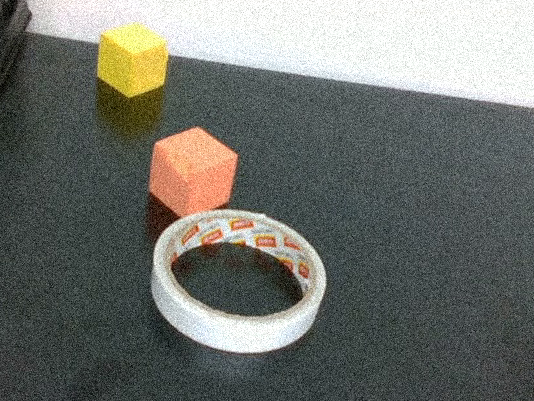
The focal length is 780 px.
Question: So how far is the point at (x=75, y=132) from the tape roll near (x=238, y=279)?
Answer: About 6.7 inches

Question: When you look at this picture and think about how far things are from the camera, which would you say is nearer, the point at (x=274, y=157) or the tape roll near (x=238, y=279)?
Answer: The tape roll near (x=238, y=279)

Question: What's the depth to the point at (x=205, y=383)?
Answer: About 15.1 inches

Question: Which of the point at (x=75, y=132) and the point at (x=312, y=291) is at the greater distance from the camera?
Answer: The point at (x=75, y=132)

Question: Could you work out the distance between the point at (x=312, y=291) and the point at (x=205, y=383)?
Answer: About 3.2 inches

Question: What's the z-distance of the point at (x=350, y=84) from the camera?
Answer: About 26.5 inches

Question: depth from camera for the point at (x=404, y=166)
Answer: About 23.2 inches

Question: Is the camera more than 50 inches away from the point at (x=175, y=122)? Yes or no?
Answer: No

